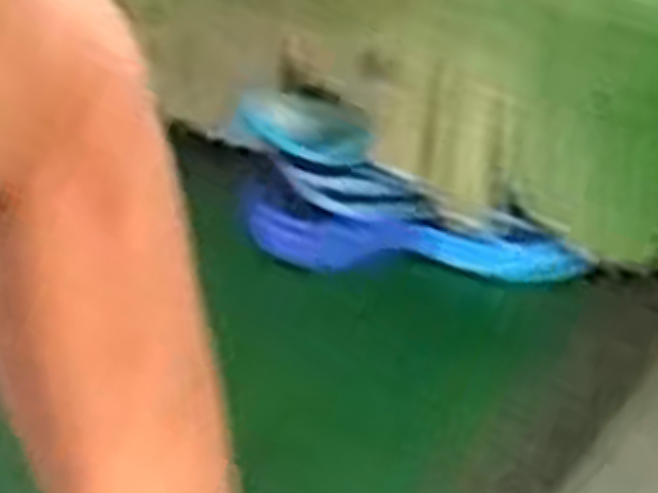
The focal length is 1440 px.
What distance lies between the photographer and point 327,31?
106.0 centimetres

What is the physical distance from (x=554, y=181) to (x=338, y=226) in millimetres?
156

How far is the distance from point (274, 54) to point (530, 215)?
0.737ft

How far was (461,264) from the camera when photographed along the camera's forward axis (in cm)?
106.8

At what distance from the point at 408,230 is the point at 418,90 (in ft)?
0.329

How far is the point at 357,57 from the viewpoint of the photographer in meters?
1.053

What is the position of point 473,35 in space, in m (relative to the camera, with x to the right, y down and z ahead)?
(0.097, -0.144, 1.008)

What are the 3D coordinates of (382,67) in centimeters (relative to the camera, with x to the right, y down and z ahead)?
(3.7, -12.8, 104.5)

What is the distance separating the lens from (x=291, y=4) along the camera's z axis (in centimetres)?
106.6

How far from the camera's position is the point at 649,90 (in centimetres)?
95.6

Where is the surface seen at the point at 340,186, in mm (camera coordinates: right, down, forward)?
(8, -43, 1045)

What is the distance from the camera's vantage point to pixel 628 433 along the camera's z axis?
46.13 inches

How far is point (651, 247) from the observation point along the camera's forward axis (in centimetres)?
100.5

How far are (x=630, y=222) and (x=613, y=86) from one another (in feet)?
0.320

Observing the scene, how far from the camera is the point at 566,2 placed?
955 millimetres

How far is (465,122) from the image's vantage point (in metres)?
1.033
